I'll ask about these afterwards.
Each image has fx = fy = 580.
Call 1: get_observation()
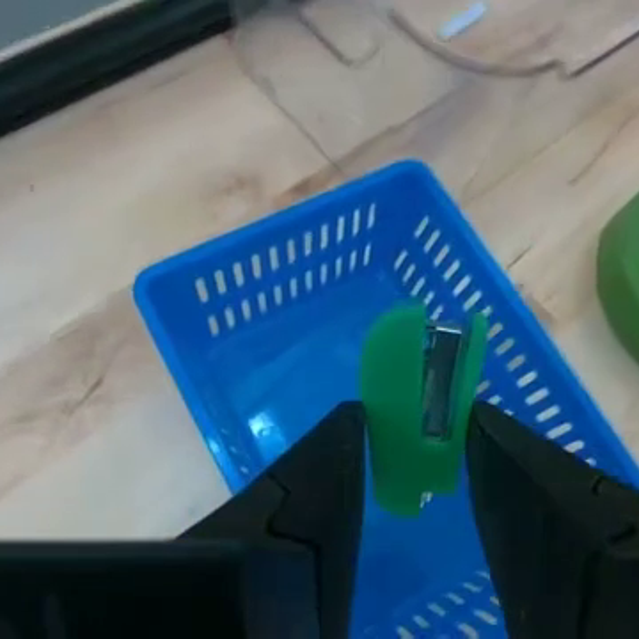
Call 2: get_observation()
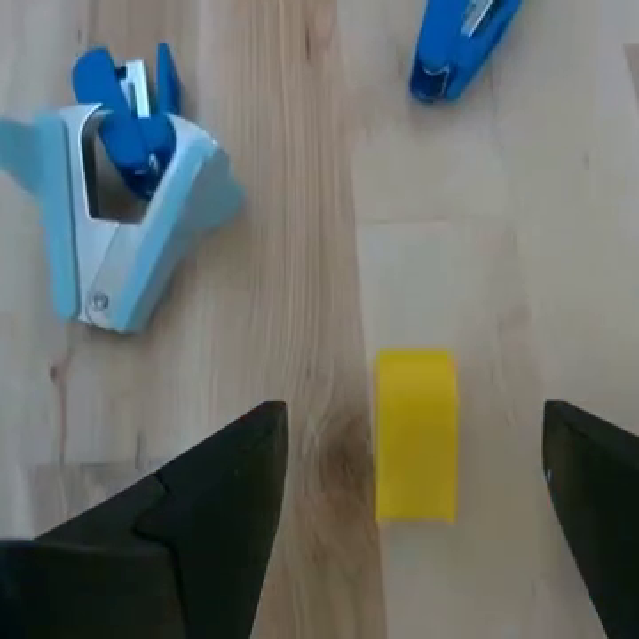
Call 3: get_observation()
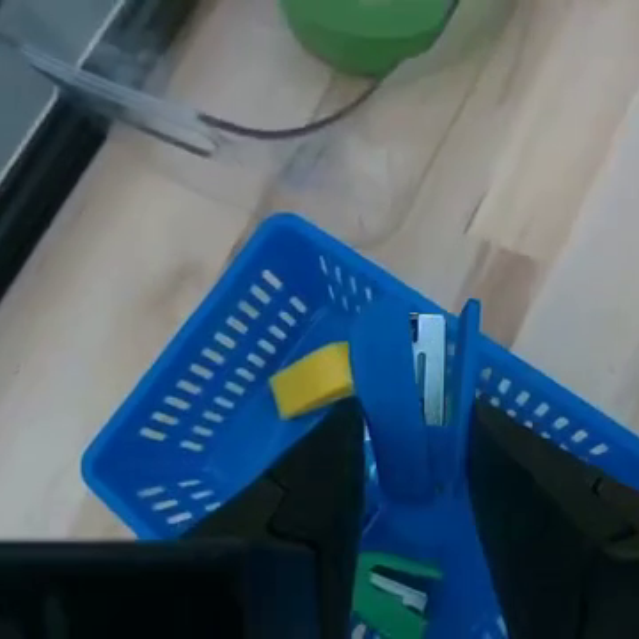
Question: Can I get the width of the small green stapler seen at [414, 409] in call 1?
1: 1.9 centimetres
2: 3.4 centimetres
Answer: 1

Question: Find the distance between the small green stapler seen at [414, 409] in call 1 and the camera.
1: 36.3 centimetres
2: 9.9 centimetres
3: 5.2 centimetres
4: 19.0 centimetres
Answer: 2

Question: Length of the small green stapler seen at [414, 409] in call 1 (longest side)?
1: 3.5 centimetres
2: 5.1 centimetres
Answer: 1

